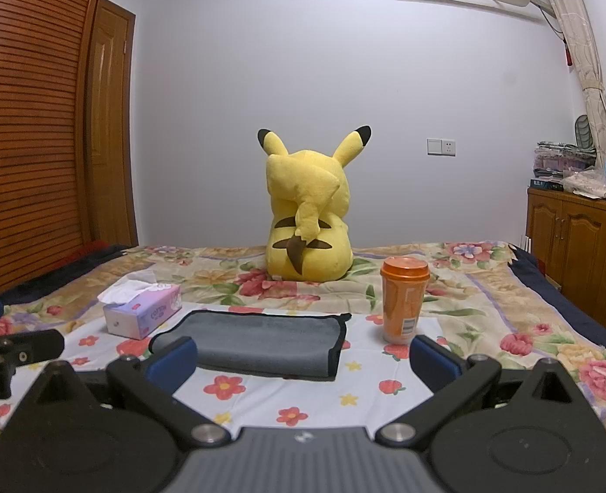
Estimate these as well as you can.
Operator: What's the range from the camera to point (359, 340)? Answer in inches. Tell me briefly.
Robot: The estimated depth of point (359, 340) from the camera is 21.0 inches.
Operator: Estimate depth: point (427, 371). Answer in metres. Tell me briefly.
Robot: Relative to the camera, point (427, 371) sits at a depth of 0.106 metres.
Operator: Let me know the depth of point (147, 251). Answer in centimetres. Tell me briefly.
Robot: Along the camera's viewing axis, point (147, 251) is 112.1 centimetres out.
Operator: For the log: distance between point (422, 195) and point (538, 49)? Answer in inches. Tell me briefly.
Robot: The 3D distance between point (422, 195) and point (538, 49) comes to 54.8 inches.
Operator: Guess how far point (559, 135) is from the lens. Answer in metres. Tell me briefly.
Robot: The range from the camera to point (559, 135) is 1.505 metres.
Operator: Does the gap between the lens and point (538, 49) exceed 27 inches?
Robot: Yes
